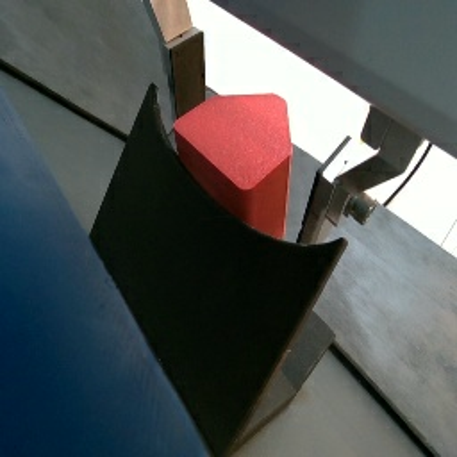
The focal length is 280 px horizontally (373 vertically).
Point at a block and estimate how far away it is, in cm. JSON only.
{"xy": [238, 149], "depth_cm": 12.5}
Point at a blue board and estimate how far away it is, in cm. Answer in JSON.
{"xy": [79, 375], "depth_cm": 9.1}
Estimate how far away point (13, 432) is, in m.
0.07
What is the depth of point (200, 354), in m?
0.11
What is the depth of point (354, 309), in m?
0.31
